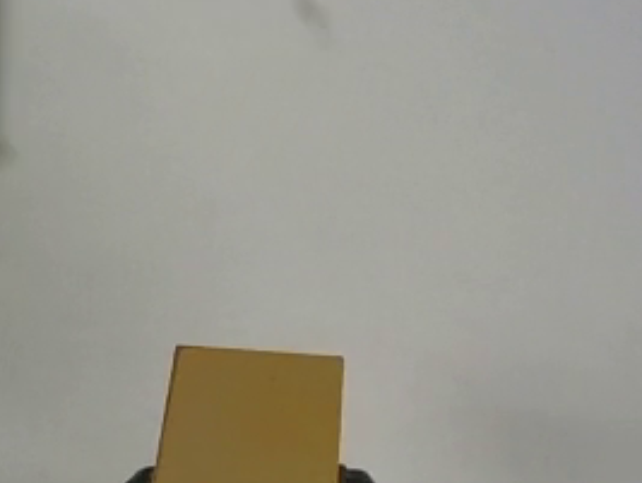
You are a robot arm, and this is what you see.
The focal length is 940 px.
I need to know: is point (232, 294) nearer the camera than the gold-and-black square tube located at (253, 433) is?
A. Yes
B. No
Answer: B. No
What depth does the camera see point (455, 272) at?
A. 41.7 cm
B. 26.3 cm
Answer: A. 41.7 cm
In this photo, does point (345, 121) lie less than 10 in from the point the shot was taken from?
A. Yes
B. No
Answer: B. No
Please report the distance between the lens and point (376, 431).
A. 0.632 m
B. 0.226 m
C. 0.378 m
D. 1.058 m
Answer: C. 0.378 m
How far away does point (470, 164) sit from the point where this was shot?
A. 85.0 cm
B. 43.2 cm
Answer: B. 43.2 cm
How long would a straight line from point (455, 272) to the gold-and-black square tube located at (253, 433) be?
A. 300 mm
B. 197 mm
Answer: A. 300 mm
